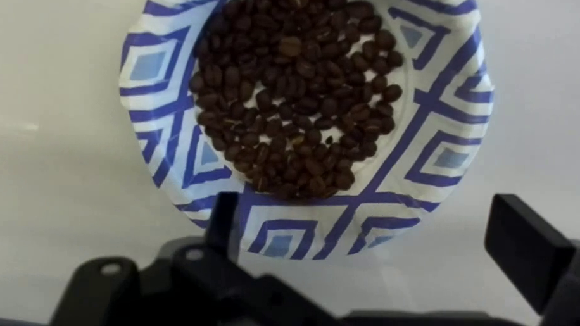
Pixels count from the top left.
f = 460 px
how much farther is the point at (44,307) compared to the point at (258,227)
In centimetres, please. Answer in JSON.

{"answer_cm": 5.3}

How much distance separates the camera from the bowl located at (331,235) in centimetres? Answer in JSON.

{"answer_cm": 22.1}

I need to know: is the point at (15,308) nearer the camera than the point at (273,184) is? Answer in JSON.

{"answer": false}

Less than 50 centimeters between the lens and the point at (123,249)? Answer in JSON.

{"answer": true}

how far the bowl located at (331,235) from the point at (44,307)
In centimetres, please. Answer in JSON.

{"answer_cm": 18.1}

